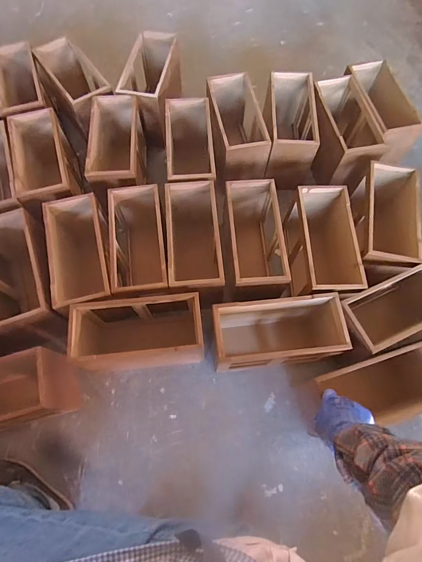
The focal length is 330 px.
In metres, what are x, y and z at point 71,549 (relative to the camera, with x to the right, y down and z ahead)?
(-0.155, 0.300, 0.363)

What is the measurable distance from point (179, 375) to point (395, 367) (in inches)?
20.54

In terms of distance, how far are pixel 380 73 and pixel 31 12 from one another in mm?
1617

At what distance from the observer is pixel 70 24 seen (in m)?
1.497

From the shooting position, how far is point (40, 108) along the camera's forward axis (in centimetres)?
97.3

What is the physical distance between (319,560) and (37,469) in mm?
706

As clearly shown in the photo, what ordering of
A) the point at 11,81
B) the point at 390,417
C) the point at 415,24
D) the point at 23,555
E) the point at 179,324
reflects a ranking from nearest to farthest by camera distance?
the point at 23,555 → the point at 390,417 → the point at 179,324 → the point at 11,81 → the point at 415,24

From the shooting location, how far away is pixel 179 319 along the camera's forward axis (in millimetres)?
933

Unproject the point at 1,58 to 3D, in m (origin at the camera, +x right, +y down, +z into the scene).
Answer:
(-0.666, -0.706, 1.032)

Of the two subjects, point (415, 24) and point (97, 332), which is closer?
point (97, 332)

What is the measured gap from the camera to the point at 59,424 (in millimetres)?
845

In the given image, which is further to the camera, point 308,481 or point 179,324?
point 179,324

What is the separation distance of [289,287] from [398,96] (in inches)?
25.41

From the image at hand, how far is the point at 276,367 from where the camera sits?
2.815 ft

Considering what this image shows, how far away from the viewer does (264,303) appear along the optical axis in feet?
2.431

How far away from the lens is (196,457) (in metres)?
0.804

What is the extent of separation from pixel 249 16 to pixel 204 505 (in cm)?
187.5

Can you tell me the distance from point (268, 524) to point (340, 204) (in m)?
0.784

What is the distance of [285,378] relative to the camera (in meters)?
0.851

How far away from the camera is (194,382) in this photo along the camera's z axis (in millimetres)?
861

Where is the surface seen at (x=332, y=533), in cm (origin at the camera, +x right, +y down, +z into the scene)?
(27.3, 56.9, 73.2)

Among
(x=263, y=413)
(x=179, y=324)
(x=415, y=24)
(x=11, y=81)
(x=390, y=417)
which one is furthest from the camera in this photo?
(x=415, y=24)

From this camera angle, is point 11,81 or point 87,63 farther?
point 11,81
